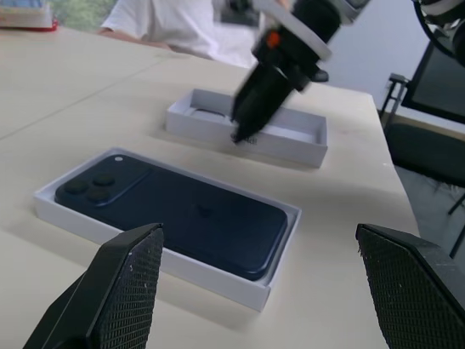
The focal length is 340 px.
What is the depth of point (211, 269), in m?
0.191
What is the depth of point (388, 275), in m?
0.085
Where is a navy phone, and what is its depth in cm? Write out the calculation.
Pixel: (216, 225)
Edges: (77, 175), (276, 248)
Size in pixels = sqrt((276 - 77)^2 + (248 - 175)^2) = 212 px
Real size ≈ 15.2 cm
Distance = focal length * real size / size in pixels = 340 * 15.2 / 212 = 24.4 cm
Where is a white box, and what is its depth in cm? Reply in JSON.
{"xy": [252, 294], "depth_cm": 19.1}
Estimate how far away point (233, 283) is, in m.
0.191
